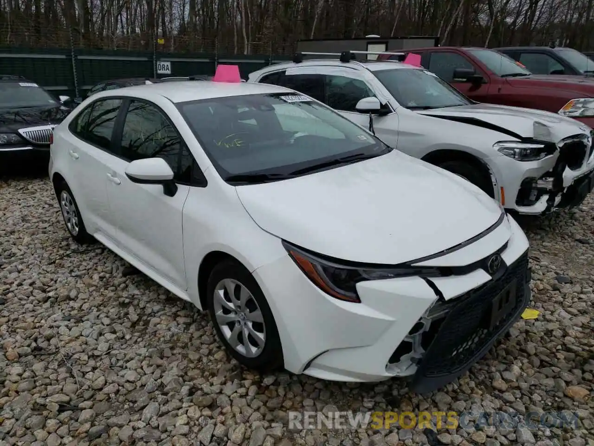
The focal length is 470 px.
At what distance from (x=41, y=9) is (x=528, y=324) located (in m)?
26.7

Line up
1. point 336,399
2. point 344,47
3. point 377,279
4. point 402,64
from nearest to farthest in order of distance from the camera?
point 377,279 < point 336,399 < point 402,64 < point 344,47

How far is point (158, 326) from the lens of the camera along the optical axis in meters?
3.31

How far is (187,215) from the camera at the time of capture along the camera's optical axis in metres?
2.81

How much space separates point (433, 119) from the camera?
4.89 metres

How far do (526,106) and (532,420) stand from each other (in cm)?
525

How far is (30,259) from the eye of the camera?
443cm

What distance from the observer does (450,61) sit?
24.1 feet

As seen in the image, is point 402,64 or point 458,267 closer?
point 458,267

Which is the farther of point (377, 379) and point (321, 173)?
point (321, 173)

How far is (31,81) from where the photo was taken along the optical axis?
8.90m

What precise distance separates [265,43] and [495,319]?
83.5 feet

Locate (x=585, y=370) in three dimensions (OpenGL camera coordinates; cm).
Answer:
(173, -88, -280)

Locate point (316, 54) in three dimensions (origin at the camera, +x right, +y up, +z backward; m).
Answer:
(0.31, 2.66, -7.38)

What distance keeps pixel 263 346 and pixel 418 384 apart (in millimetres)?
819

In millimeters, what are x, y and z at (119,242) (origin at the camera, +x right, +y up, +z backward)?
(-1408, -156, -3701)

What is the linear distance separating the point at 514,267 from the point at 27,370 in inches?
117

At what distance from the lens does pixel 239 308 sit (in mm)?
2635

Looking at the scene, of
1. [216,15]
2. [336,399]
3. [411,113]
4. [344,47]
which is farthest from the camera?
[216,15]

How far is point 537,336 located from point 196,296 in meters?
2.26

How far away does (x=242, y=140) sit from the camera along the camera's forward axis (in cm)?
309

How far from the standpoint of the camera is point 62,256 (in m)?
4.46

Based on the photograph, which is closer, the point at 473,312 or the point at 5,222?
the point at 473,312
